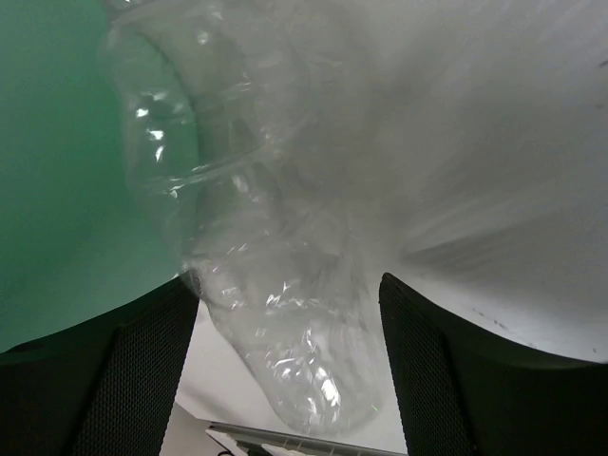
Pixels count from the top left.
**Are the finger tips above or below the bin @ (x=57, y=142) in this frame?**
below

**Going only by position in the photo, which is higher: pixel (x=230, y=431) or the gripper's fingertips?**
the gripper's fingertips

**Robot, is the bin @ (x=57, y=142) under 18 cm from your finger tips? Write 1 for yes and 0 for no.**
1

